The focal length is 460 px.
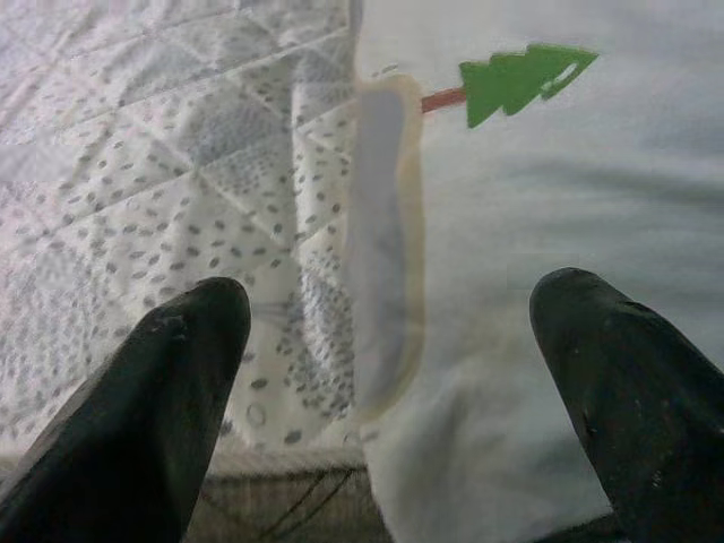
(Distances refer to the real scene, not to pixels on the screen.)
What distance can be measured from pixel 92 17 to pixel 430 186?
0.480 metres

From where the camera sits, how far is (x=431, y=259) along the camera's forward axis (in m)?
0.144

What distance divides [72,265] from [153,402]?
25.0 centimetres

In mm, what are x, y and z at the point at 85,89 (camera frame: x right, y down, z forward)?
(-230, -148, 378)

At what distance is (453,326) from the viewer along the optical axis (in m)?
0.142

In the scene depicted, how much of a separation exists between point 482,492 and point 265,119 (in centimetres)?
32.0

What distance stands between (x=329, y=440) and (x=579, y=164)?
16.0 centimetres

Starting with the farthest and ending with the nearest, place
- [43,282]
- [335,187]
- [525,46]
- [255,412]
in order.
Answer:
[335,187]
[43,282]
[255,412]
[525,46]

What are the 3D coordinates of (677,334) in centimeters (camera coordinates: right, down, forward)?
(4.7, 1.0, 7.0)

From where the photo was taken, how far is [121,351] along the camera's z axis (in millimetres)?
70

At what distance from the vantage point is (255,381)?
9.12 inches

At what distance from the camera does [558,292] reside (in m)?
0.093

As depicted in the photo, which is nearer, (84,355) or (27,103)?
(84,355)

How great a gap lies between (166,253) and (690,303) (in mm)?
258

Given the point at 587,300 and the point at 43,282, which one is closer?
the point at 587,300

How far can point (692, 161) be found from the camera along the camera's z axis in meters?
0.128

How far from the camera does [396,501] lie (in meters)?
0.173

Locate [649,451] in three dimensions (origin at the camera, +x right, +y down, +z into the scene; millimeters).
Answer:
(40, 26, 65)

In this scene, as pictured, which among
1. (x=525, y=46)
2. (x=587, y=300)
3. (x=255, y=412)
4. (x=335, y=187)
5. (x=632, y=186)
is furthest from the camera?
(x=335, y=187)

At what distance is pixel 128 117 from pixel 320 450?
0.977 feet

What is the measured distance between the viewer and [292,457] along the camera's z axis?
0.211 metres

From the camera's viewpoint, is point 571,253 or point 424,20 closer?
point 571,253

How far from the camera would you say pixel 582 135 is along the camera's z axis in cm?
13.7
